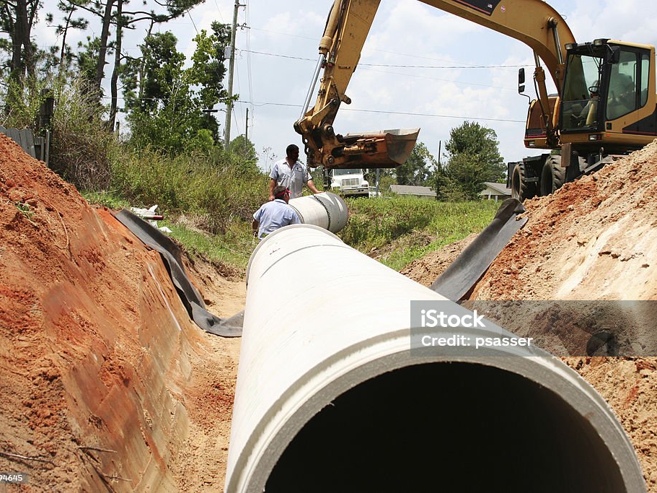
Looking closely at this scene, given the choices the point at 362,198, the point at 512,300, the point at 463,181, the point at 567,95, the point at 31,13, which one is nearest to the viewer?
the point at 512,300

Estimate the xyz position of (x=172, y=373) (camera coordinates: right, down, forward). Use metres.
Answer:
(-1.43, 1.16, 5.63)

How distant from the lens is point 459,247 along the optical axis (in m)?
9.45

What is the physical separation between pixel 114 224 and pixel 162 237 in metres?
1.16

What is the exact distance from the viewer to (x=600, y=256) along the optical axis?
5.54 meters

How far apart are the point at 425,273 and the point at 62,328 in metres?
6.30

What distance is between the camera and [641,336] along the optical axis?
428 cm

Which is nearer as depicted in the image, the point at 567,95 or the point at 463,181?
the point at 567,95

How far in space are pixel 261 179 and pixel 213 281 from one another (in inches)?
372

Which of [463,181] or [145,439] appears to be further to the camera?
[463,181]

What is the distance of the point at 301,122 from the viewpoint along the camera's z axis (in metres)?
12.4

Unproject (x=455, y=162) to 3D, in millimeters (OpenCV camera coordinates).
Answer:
(10856, -7217, 52084)

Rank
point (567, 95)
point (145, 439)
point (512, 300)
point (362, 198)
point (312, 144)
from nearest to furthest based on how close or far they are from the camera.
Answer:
1. point (145, 439)
2. point (512, 300)
3. point (567, 95)
4. point (312, 144)
5. point (362, 198)

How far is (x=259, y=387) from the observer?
2.48 metres

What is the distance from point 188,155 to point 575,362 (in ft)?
66.6

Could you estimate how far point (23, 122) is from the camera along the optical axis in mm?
12869

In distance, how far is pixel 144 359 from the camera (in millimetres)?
4899

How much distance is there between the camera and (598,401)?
82.4 inches

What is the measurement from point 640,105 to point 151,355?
344 inches

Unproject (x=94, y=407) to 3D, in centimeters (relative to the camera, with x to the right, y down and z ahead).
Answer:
(-143, 98, 375)

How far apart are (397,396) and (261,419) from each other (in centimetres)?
204

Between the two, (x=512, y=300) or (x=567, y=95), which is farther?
(x=567, y=95)

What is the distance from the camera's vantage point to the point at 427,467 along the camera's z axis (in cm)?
375
